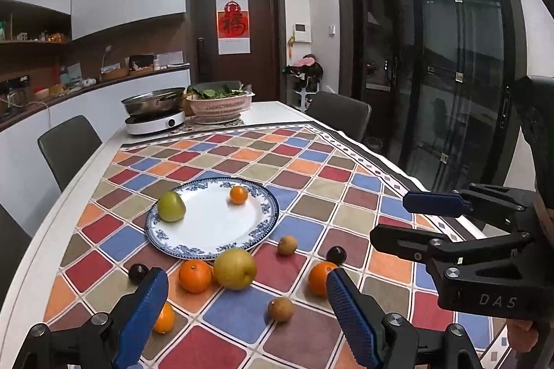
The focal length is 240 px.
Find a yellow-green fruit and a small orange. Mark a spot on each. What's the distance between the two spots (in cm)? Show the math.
Yellow-green fruit: at (235, 265), depth ≈ 25.4 cm
Small orange: at (194, 274), depth ≈ 25.9 cm
Gap across the image ≈ 4.8 cm
Depth gap = 25.9 − 25.4 = 0.5 cm
Distance = √(gap across the image² + depth gap²) = √(4.8² + 0.5²) = 4.8 cm
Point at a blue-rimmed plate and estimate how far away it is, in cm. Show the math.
Position in the image: (214, 224)
Edges: (146, 236), (275, 198)
Size in pixels = √((275 − 146)² + (236 − 198)²) = 134 px
Physical size ≈ 21.8 cm
Distance from the camera = focal length × physical size / size in pixels = 240 × 21.8 / 134 = 39.0 cm
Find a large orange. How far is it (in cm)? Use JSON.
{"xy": [166, 320], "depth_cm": 21.8}
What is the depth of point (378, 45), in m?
1.925
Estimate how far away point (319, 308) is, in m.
0.245
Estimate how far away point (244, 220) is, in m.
0.380
